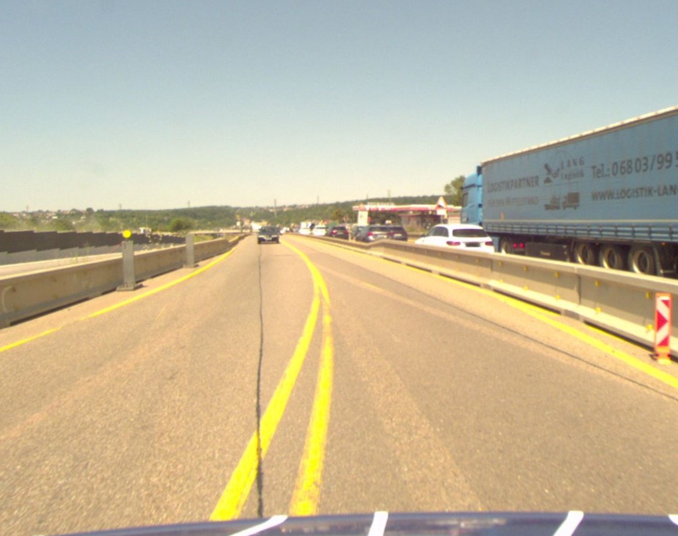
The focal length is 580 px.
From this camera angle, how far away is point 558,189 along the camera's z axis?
1704cm

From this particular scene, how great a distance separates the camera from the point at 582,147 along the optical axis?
15.4 meters

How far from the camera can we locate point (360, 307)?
1093 cm

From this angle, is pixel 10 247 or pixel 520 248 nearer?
pixel 520 248

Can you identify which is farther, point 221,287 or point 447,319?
point 221,287

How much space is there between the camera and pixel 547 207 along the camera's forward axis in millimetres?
17677

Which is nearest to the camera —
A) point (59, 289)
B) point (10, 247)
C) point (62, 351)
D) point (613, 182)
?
point (62, 351)

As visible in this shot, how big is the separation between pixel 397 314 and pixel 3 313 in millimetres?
6455

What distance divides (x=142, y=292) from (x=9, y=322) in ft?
16.7

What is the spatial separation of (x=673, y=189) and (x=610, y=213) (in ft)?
7.93

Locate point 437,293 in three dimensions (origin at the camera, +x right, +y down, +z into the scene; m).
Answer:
(2.20, 0.54, 12.42)

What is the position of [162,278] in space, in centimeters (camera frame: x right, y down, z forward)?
(-543, 29, 1869)

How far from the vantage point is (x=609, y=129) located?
556 inches

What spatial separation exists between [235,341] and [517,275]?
5.41 meters

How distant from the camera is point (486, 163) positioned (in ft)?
74.5

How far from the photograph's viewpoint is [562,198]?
16.7 meters

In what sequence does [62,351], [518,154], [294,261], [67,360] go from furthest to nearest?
[294,261]
[518,154]
[62,351]
[67,360]

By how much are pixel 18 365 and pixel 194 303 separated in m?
5.08

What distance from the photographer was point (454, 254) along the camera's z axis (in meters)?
14.8

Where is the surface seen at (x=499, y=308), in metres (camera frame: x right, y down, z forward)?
(2.93, 0.72, 10.21)

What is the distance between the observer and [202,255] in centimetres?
2588

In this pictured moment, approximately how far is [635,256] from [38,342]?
12745 millimetres

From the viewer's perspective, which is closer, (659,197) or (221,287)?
(659,197)
